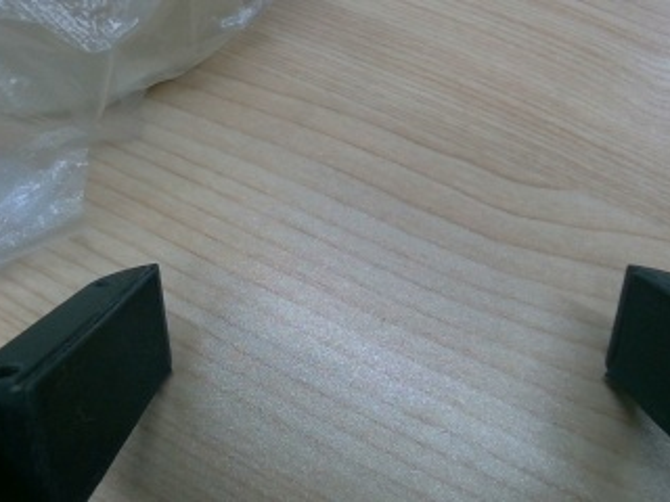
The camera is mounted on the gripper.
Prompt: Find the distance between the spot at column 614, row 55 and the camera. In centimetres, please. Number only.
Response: 13.4

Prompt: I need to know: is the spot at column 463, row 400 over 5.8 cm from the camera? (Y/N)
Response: Y

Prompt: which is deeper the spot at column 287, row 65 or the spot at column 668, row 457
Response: spot at column 287, row 65

